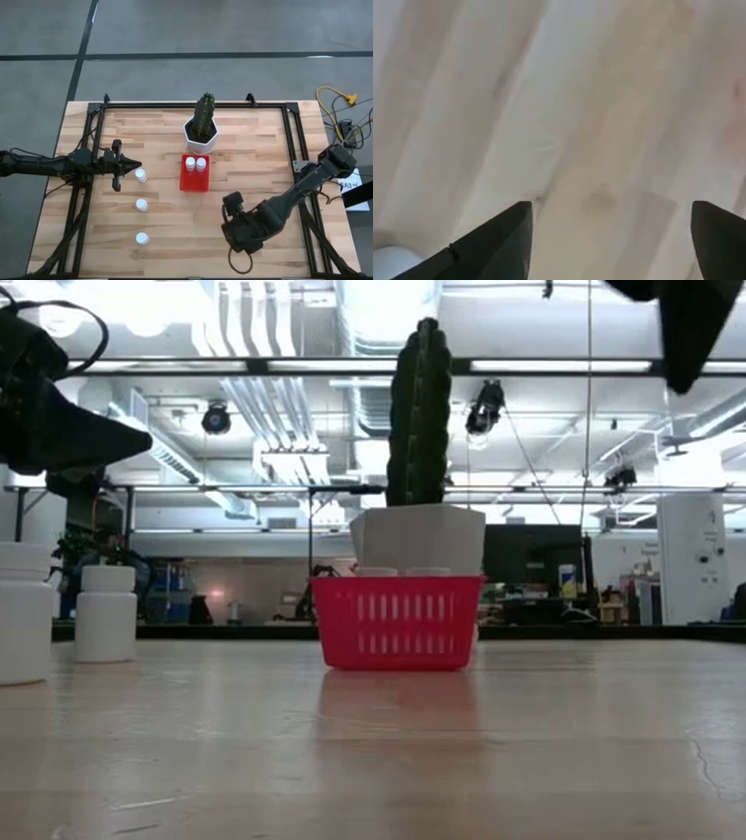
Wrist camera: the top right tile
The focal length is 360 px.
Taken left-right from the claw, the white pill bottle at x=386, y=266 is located 4.7 in left.
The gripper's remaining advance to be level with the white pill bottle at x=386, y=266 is 2.5 in.
